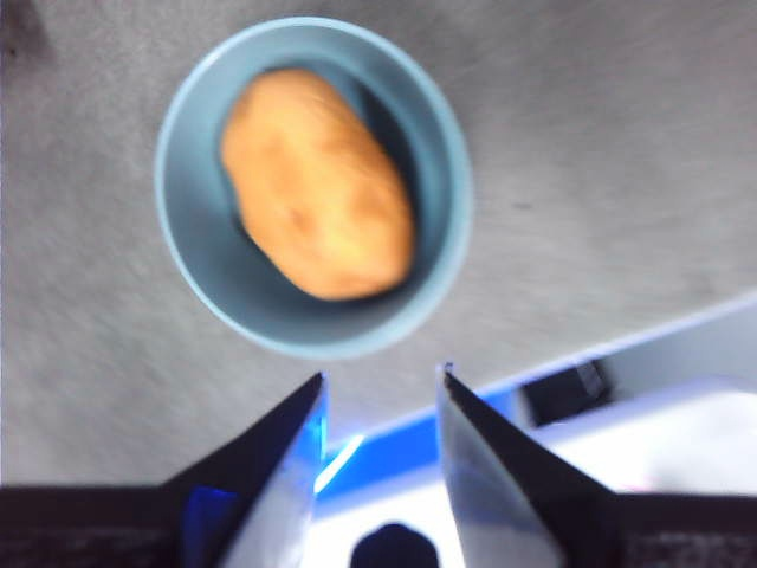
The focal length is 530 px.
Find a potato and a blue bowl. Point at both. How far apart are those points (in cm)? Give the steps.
Potato: pixel (316, 182), depth ≈ 20.3 cm
Blue bowl: pixel (201, 278), depth ≈ 22.9 cm
Gap across the image ≈ 6.4 cm
Depth gap = 22.9 − 20.3 = 2.6 cm
Total distance = √(gap across the image² + depth gap²) = √(6.4² + 2.6²) = 6.9 cm
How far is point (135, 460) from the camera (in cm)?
31.2
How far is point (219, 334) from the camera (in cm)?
28.3
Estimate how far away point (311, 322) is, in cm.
23.5
